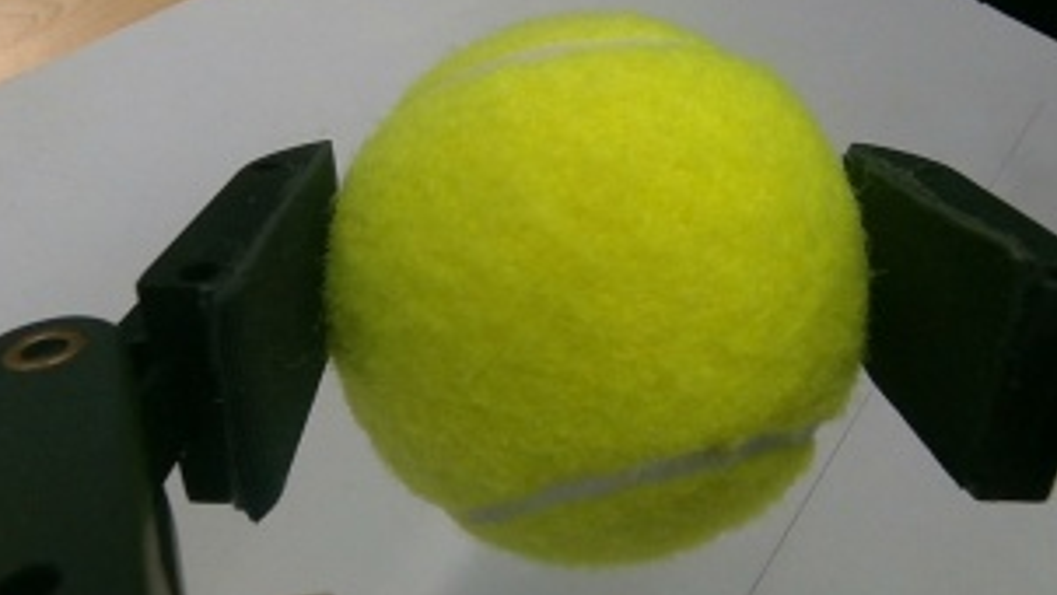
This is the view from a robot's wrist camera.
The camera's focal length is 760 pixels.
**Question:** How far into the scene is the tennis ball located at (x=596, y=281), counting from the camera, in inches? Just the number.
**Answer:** 3.1

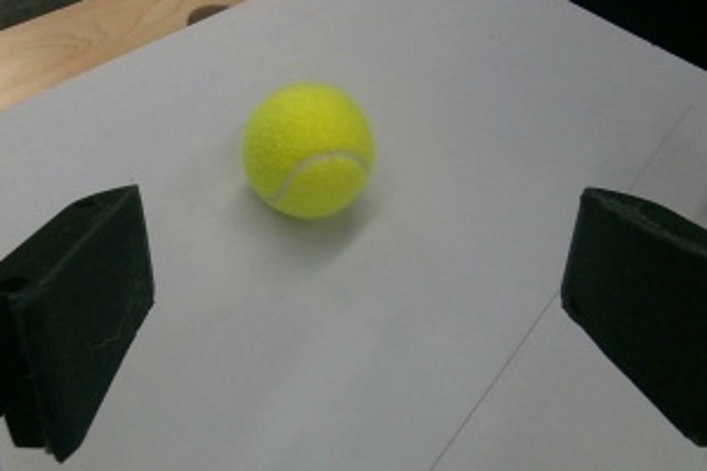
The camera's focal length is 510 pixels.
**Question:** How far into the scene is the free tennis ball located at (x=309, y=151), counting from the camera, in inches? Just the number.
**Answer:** 9.0

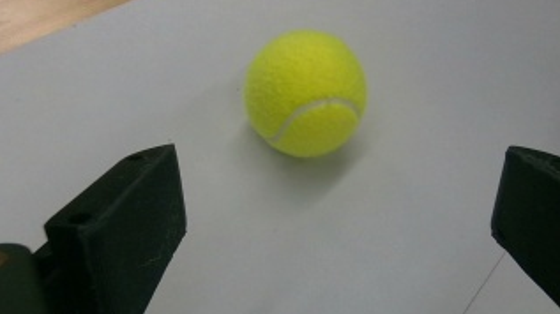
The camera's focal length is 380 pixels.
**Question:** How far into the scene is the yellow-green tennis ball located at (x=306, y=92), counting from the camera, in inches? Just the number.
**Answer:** 7.1

